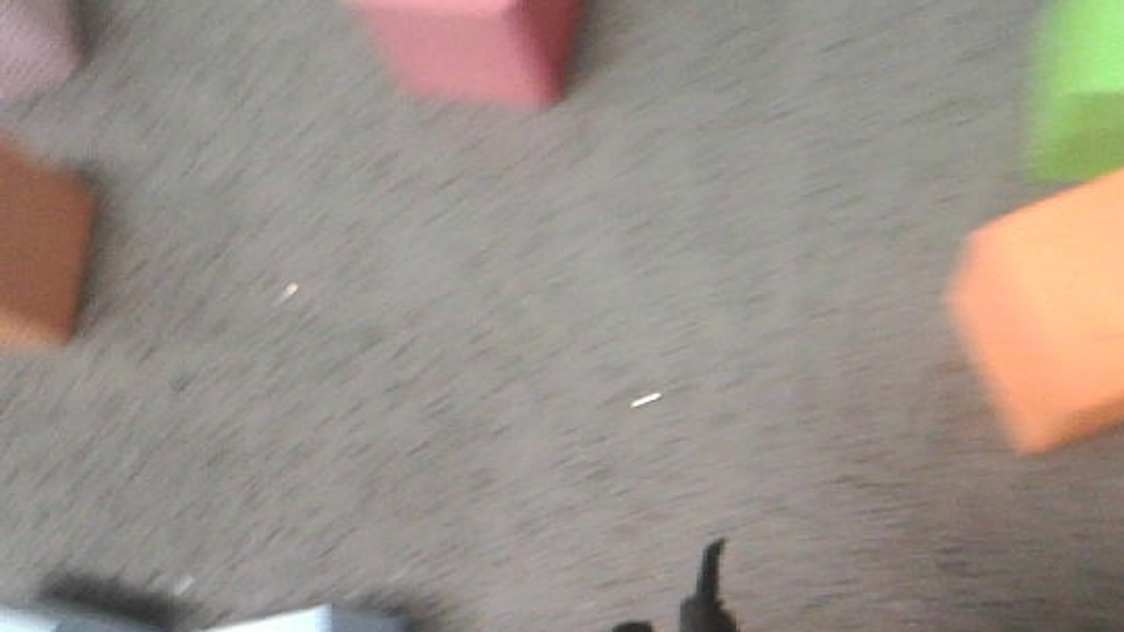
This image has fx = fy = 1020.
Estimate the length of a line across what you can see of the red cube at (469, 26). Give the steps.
Actual size ≈ 8.0 cm
Edges: (368, 26), (575, 26)
Size in pixels = 575 − 368 = 207 px
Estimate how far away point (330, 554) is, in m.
0.371
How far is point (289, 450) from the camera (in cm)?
38.3
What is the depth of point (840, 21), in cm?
39.3
